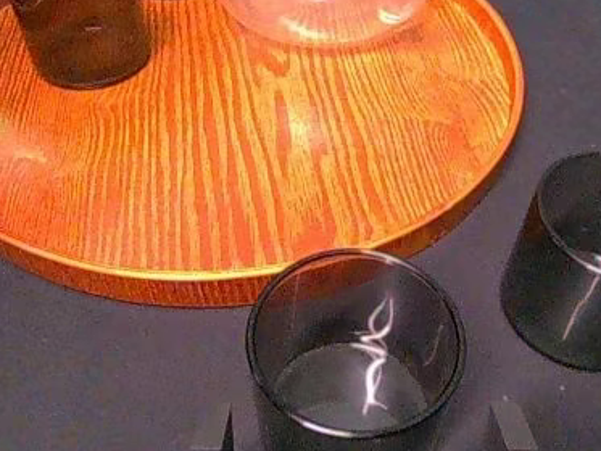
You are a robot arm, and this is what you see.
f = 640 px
Input: What's the z-distance of point (x=8, y=123) from the camera, in mm?
Output: ~340 millimeters
Input: How far is point (x=526, y=368) located from point (x=316, y=157), in mm?
Output: ~143 millimeters
Input: What distance separates point (x=65, y=198) from the camera, in mm?
Output: ~302 millimeters
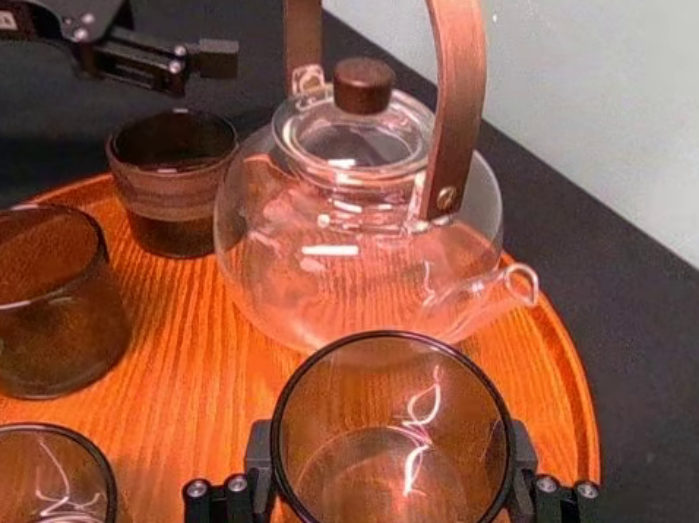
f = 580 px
Input: What's the z-distance of point (x=44, y=9) from the camera, in mm?
Output: ~268 millimeters
Input: How far is point (x=44, y=9) located from point (x=65, y=41), in mm?
Output: ~19 millimeters
Input: What distance separates point (x=65, y=41) from the camera, in mm?
Output: ~266 millimeters
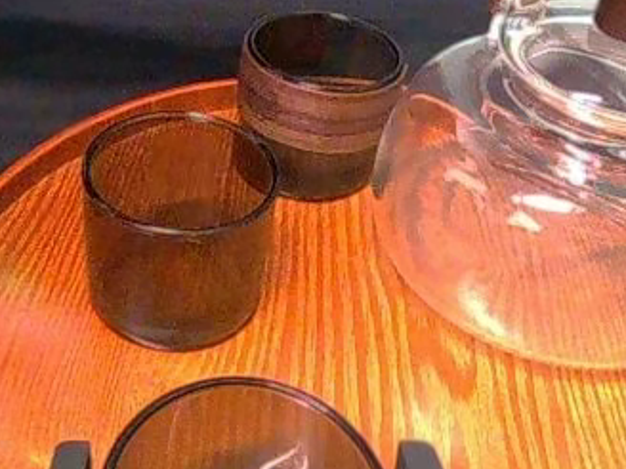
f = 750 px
Input: What's the z-distance of point (x=266, y=468) from the camera, in mm?
Output: ~200 millimeters
Input: How far is point (x=424, y=10) located from point (x=258, y=338), in mm?
Output: ~316 millimeters
Input: What distance separates point (x=384, y=374) from the camera, in mm?
Output: ~272 millimeters
